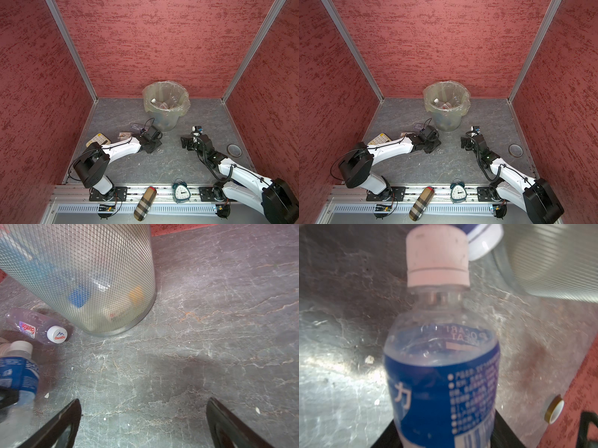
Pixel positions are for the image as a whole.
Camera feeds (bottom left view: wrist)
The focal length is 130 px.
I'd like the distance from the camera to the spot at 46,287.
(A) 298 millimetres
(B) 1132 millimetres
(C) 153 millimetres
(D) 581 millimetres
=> (C) 153 millimetres
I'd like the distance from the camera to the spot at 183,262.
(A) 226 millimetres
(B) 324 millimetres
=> (B) 324 millimetres
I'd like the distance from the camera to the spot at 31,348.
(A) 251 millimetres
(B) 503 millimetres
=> (A) 251 millimetres
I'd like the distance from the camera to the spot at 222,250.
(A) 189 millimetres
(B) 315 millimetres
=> (B) 315 millimetres
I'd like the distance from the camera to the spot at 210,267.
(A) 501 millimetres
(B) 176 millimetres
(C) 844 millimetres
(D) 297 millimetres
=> (D) 297 millimetres
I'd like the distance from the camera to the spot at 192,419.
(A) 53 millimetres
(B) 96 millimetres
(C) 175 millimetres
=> (C) 175 millimetres
